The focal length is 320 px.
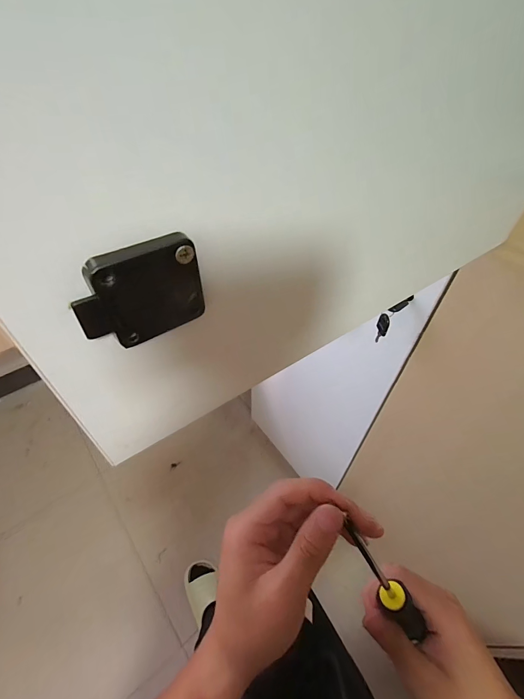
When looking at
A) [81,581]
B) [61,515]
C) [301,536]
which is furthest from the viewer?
[61,515]

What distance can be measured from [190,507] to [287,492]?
1.071m

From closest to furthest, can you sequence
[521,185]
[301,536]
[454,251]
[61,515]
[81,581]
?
[301,536] → [521,185] → [454,251] → [81,581] → [61,515]

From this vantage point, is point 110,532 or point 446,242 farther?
point 110,532

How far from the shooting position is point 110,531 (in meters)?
1.045

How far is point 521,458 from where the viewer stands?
17.89 inches

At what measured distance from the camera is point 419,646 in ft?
0.781

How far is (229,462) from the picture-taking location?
123.5cm

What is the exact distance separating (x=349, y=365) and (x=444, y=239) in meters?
0.343

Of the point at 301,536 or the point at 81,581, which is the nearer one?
the point at 301,536

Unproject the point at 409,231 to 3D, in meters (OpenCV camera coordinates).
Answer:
(0.204, -0.163, 0.444)

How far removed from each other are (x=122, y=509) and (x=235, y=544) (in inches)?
42.28

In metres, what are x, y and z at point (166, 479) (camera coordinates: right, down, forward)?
(-0.341, 0.465, 1.158)

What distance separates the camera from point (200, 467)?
3.966 ft

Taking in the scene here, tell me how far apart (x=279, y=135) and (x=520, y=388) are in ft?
1.606

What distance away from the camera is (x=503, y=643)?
59.4cm

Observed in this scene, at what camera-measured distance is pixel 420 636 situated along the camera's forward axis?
0.793ft

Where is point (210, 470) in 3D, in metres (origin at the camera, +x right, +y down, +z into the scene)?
(-0.194, 0.455, 1.213)

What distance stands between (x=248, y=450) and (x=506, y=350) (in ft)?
3.307

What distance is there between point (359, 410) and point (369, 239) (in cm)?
40.9

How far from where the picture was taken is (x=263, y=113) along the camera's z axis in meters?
0.470

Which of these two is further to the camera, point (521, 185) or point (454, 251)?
point (454, 251)

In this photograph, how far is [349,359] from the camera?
0.687 metres
